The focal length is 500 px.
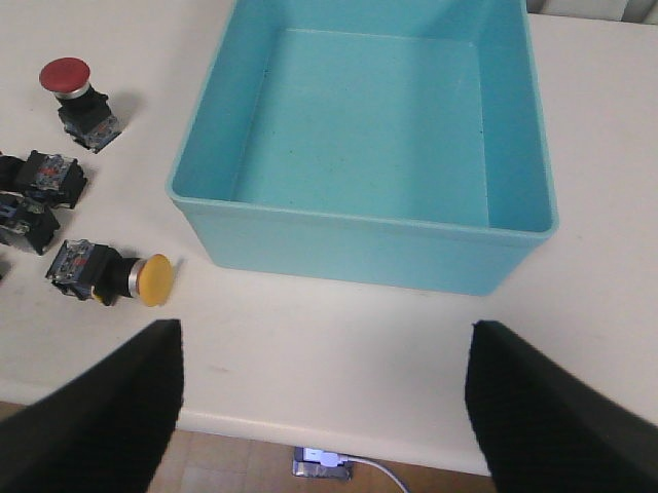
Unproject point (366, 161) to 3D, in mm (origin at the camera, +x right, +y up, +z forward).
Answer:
(37, 66, 456)

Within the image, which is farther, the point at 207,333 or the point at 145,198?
the point at 145,198

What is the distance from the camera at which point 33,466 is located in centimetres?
6.1

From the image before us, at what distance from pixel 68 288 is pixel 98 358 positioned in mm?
56

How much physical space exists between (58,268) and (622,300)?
1.384 feet

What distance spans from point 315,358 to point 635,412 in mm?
223

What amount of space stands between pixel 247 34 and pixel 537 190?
0.281 meters

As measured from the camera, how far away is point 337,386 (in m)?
0.355

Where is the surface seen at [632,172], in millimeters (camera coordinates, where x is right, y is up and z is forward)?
(275, 56, 458)

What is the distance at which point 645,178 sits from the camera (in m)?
0.455

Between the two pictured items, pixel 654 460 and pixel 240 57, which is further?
pixel 240 57

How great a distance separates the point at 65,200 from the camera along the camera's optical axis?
0.421 m

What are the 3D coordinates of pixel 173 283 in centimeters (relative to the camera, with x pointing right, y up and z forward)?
(-11.9, -3.8, 39.5)

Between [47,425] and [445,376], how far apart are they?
0.322 metres

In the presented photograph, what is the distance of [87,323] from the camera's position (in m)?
0.377

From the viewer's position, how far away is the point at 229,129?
1.389ft

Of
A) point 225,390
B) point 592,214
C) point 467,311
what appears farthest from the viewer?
point 592,214

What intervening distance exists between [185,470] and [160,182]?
0.819m

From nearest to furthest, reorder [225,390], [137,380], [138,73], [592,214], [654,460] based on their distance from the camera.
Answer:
[654,460] → [137,380] → [225,390] → [592,214] → [138,73]

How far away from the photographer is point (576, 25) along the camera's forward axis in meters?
0.561

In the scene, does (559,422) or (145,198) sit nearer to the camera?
(559,422)

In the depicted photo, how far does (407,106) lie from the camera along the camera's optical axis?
19.41 inches

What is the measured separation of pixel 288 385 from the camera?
35.5cm
